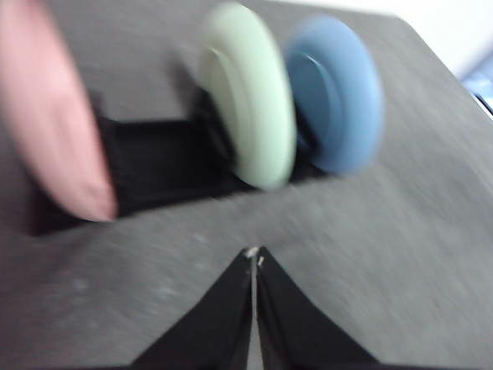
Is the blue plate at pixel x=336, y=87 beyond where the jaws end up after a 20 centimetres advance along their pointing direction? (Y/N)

Y

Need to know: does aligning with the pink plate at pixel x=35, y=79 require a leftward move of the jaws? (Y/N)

Y

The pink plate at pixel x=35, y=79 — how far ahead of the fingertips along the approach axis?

13.8 centimetres

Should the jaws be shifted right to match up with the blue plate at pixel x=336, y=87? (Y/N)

Y

